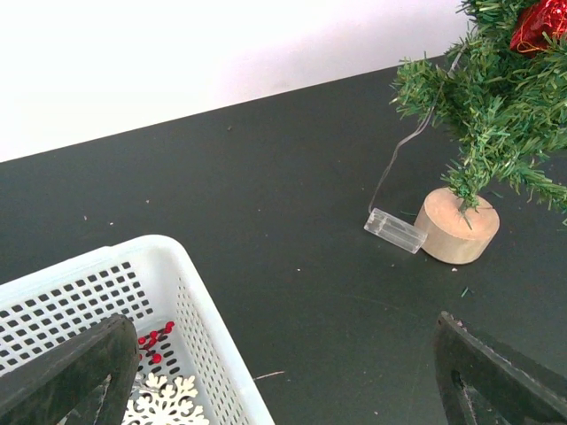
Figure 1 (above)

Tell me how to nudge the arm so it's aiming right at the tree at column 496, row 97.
Right 6.5 inches, up 1.5 inches.
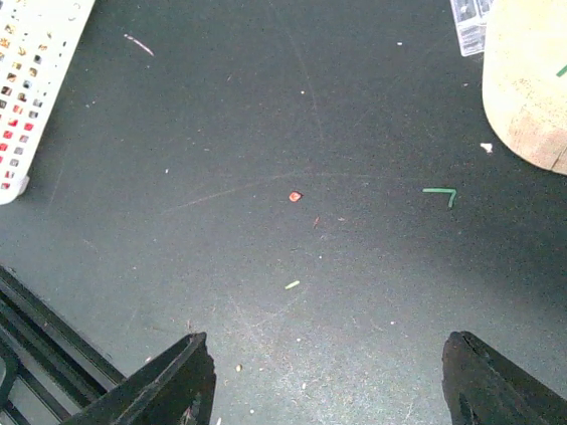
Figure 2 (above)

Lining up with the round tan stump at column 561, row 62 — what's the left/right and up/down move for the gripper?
Right 3.4 inches, up 2.4 inches.
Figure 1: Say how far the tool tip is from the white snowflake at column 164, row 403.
11.7 inches.
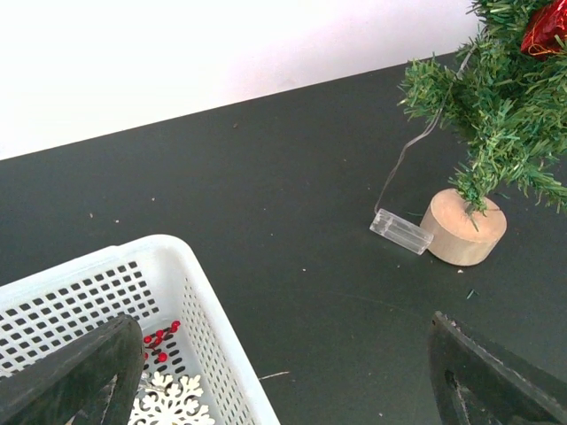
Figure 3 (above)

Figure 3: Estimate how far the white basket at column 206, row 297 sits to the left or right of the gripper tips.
Left 2.8 inches.
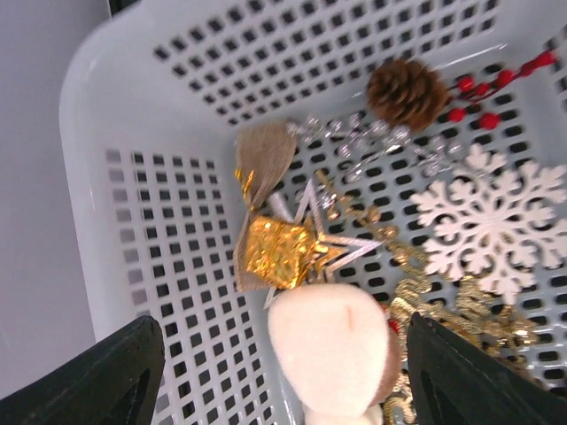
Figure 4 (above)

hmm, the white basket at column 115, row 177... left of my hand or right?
Left.
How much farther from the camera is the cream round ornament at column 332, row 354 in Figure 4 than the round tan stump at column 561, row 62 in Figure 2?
1.8 inches.
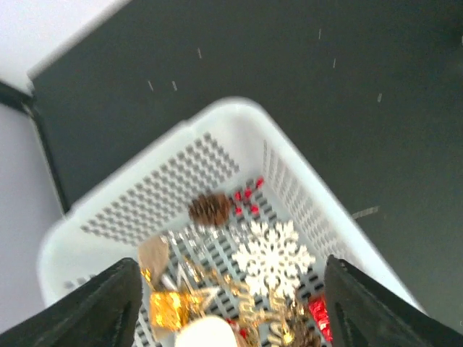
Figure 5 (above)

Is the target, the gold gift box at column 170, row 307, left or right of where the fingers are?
Left.
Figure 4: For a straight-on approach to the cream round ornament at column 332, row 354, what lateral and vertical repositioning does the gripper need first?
Right 1.0 inches, down 3.2 inches.
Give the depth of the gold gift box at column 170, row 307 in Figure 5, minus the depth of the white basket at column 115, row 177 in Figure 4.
4.1 inches.
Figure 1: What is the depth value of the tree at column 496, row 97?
10.7 inches.
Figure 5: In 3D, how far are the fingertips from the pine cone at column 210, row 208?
8.2 inches.
